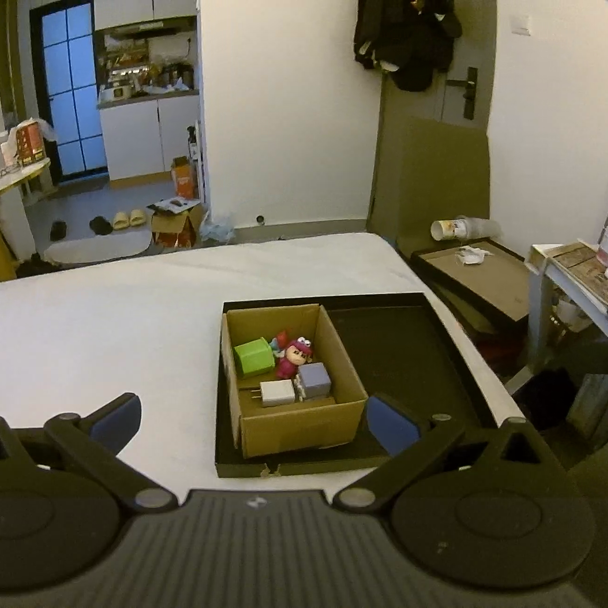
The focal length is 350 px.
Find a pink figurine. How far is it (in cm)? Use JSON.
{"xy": [298, 351], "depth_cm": 50.5}
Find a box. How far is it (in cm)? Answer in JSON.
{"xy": [321, 423], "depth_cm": 39.0}
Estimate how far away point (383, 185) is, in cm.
172.1
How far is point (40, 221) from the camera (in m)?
2.242
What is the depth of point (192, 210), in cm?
175.5
